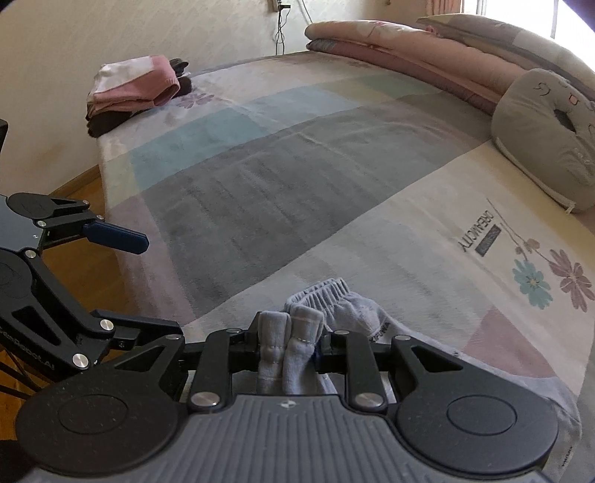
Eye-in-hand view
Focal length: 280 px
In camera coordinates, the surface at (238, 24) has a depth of 1.146 metres.
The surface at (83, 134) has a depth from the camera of 1.046 metres.
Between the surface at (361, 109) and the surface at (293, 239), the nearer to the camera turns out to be the surface at (293, 239).
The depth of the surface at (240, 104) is 0.531 metres.
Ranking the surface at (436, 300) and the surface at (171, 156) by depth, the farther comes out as the surface at (171, 156).
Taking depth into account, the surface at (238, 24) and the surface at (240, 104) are 1.182 metres apart.
